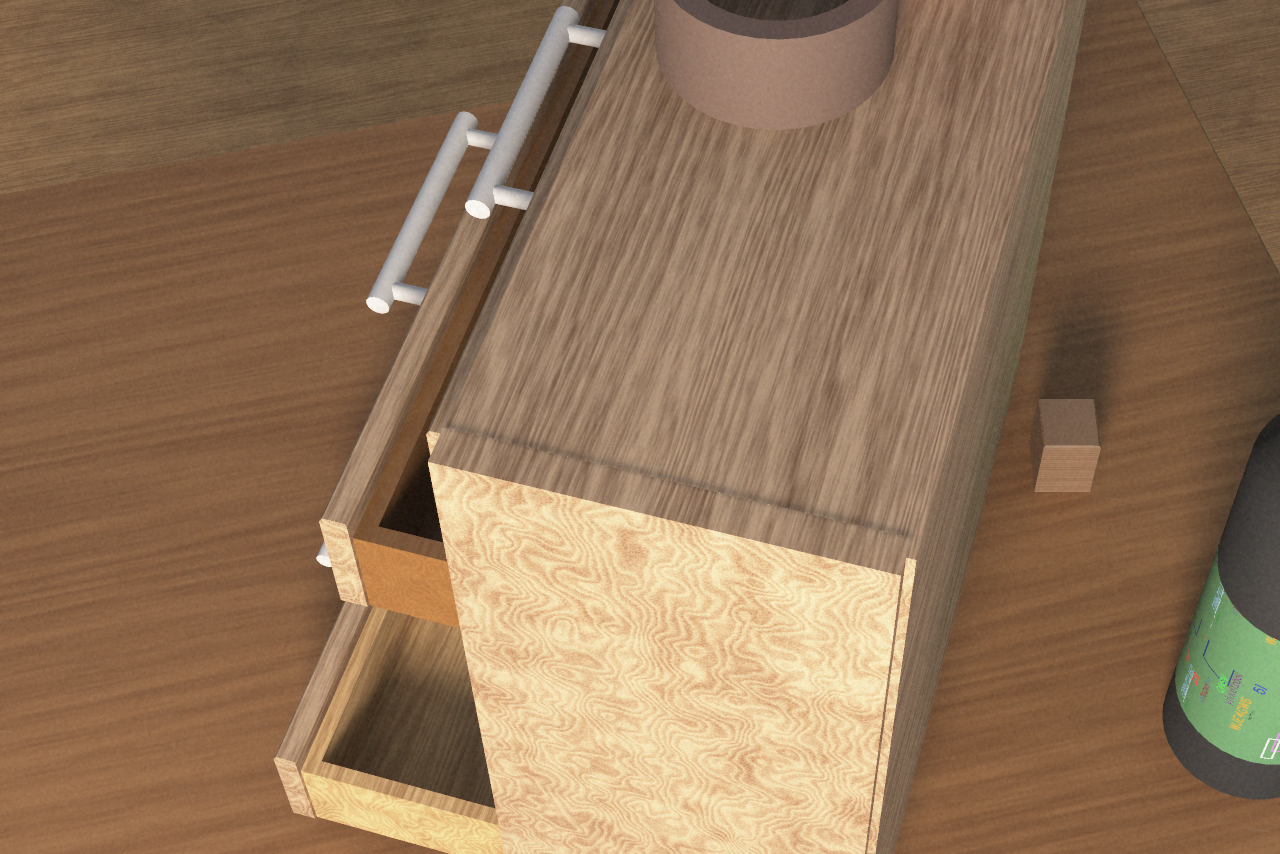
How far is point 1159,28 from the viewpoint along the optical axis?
2496 millimetres

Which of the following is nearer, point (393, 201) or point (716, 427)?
point (716, 427)

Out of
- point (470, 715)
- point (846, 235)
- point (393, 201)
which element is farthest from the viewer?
point (393, 201)

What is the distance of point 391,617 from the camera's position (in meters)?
1.12

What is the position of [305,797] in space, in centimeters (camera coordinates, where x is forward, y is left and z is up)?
(108.0, 17.0, -18.8)

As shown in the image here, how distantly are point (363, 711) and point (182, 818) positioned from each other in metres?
0.11

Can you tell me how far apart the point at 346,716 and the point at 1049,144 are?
45.0 cm

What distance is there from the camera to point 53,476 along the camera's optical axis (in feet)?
4.11

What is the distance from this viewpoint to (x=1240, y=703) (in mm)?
1041

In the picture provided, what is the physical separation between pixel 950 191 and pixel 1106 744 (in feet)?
1.43

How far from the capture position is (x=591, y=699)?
2.771 feet

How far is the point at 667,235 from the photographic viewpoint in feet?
2.61

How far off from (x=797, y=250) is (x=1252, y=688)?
386 mm

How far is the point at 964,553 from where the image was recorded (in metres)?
1.11

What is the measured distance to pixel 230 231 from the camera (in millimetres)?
1360

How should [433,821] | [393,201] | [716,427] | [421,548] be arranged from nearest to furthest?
[716,427] < [421,548] < [433,821] < [393,201]

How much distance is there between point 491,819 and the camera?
40.98 inches

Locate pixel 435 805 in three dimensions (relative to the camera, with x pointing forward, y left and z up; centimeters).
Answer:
(104.6, 10.1, -18.6)

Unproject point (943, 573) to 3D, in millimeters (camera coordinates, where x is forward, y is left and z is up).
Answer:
(924, -132, -64)

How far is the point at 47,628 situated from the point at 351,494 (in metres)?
0.41

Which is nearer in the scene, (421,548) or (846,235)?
(846,235)

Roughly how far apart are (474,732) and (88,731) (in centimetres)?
21.3
